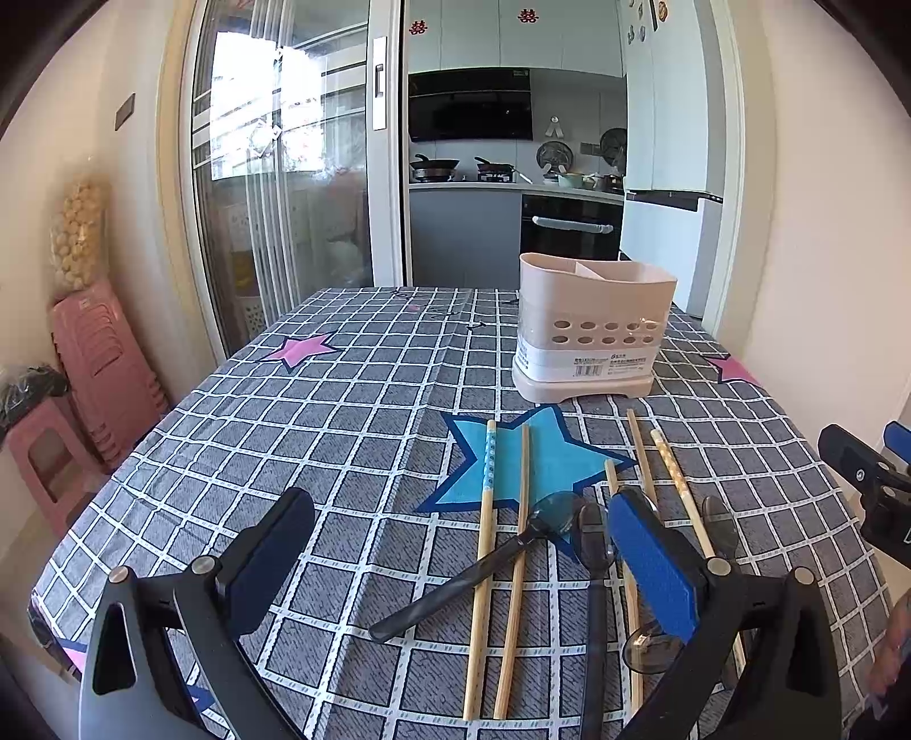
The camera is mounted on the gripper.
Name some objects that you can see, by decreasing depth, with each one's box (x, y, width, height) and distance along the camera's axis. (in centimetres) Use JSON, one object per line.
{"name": "black frying pan", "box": [410, 154, 49, 18], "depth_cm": 187.6}
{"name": "black frying pan", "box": [474, 157, 41, 17], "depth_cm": 187.5}
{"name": "black oven", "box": [409, 68, 123, 74], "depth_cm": 175.5}
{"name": "black oven", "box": [520, 195, 103, 66], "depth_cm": 174.9}
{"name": "pink plastic utensil holder", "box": [512, 253, 164, 150], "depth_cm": 29.7}
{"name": "wooden chopstick", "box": [651, 428, 95, 248], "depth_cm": 25.1}
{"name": "wooden chopstick", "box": [627, 408, 31, 101], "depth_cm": 23.0}
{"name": "black spoon", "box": [369, 491, 214, 152], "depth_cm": 22.0}
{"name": "black spoon", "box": [571, 503, 44, 237], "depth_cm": 20.1}
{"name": "black spoon", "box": [701, 495, 53, 193], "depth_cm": 19.5}
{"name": "wooden chopstick", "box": [493, 424, 38, 296], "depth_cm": 16.1}
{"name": "wooden chopstick", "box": [463, 420, 33, 301], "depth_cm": 14.8}
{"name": "black spoon", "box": [622, 619, 62, 56], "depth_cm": 12.7}

